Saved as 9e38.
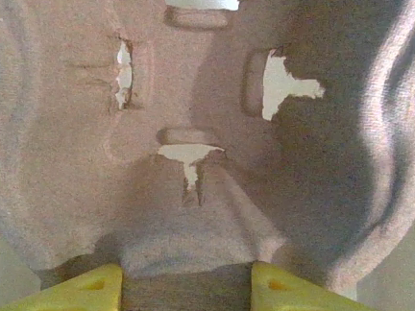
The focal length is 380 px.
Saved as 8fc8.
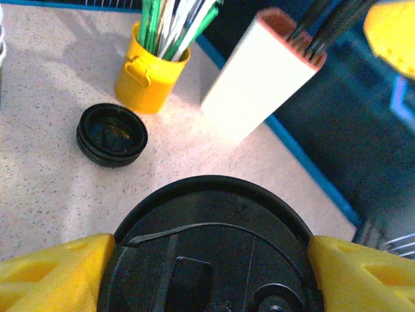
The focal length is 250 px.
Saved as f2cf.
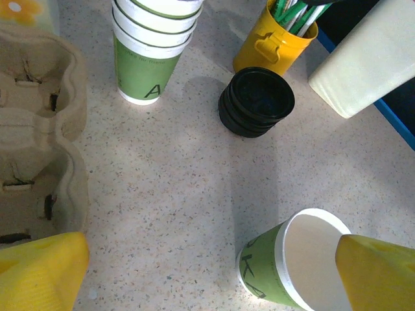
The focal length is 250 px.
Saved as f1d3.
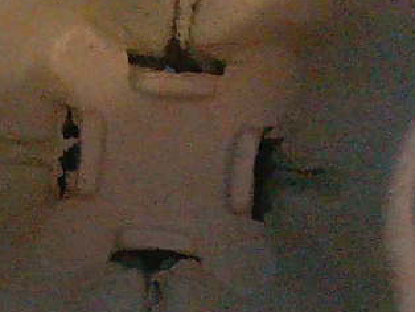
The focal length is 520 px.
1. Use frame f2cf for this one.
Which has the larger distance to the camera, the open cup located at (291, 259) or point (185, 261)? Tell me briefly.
It's point (185, 261).
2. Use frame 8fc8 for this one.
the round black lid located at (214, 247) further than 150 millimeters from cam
nope
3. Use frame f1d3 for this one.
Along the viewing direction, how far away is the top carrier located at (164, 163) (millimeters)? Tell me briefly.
Depth: 122 millimeters.
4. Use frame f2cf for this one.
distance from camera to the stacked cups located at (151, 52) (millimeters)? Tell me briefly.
Roughly 249 millimeters.
